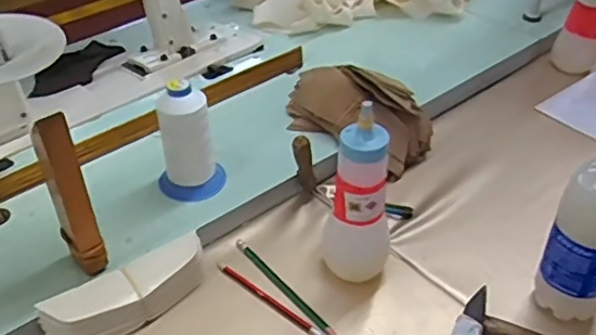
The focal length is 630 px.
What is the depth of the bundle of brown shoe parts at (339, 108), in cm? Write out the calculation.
Edges: (297, 81), (430, 149)
Actual size: about 19.8 cm
Apparent size = sqrt((430 - 297)^2 + (149 - 81)^2) = 149 px
Distance = focal length * actual size / apparent size = 630 * 19.8 / 149 = 83.7 cm
